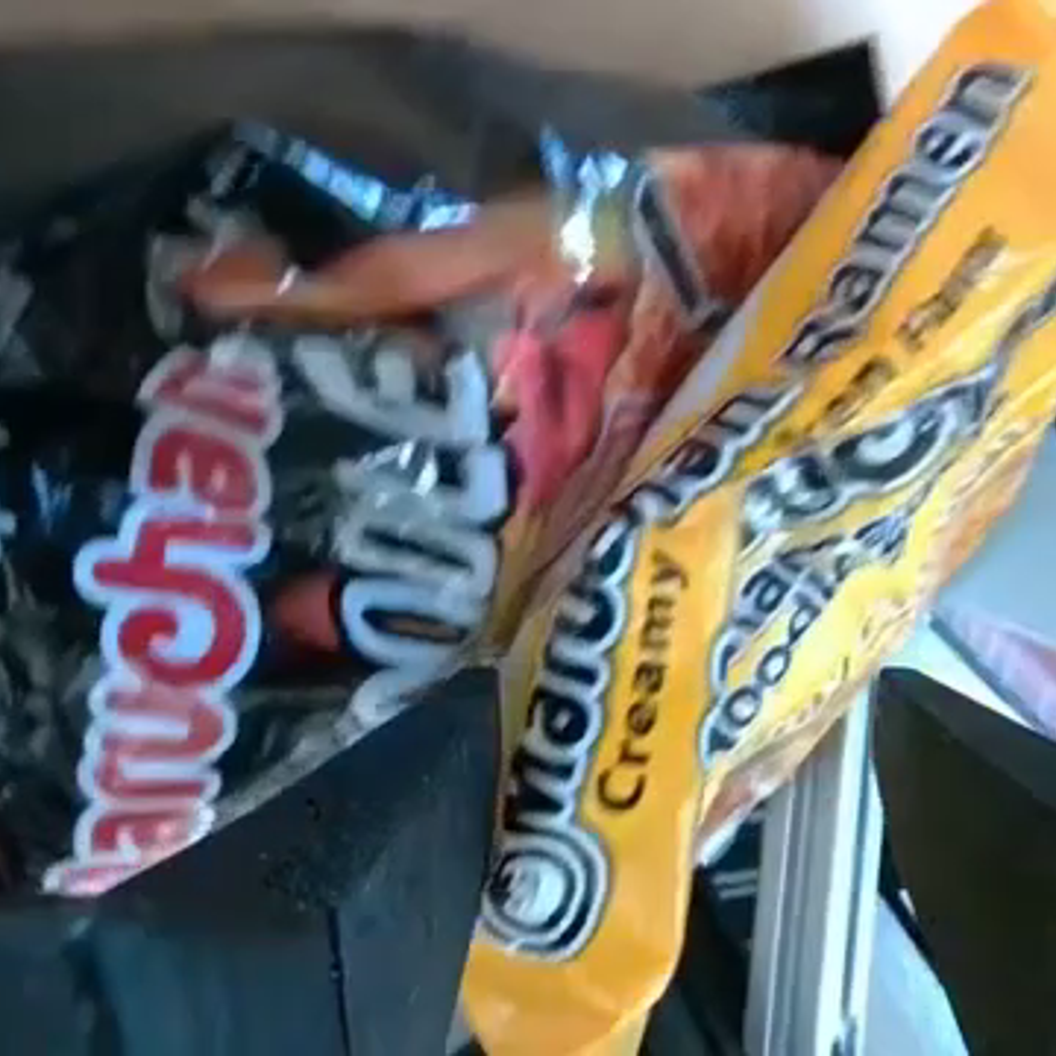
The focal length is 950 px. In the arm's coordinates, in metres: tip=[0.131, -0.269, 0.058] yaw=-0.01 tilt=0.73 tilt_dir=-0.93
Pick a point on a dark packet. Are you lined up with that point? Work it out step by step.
Dark packet: at (177, 558)
Spot straight below the gripper: (682, 703)
Gap right in the image ≈ -0.043 m
Gap up in the image ≈ 0.024 m
Image right, in the arm's axes = (cos(yaw), sin(yaw)) = (cos(-0.01), sin(-0.01)) = (1.000, -0.010)
Image up, in the arm's axes = (-sin(yaw), cos(yaw)) = (0.010, 1.000)
Move = gap right × image right + gap up × image up = -0.043 × (1.000, -0.010) + 0.024 × (0.010, 1.000) = (-0.043, 0.024) m
Target = tip + move = (0.131, -0.269) + (-0.043, 0.024) = (0.088, -0.245) m
Length of the move = √((-0.043)² + 0.024²) = 0.049 m
Lined up (within 0.02 m)? 0.049 ≥ 0.02, so no
